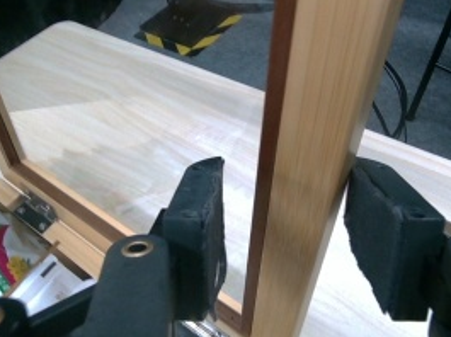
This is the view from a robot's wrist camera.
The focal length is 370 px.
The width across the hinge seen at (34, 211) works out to 0.02 m.
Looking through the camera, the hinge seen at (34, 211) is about 0.24 m away.
